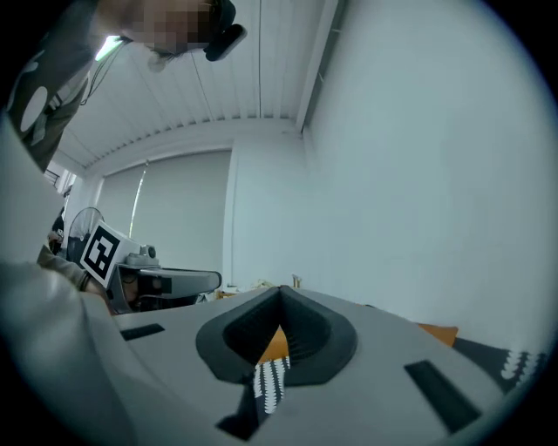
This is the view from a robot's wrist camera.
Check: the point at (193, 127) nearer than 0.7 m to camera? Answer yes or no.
no

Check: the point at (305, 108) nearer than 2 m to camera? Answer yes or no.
yes

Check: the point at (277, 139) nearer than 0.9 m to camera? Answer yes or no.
no

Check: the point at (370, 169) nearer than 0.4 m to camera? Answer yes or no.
no

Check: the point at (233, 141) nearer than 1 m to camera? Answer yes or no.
no

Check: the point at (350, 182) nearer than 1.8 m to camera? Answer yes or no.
yes

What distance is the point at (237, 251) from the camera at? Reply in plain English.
1.4 m from the camera.

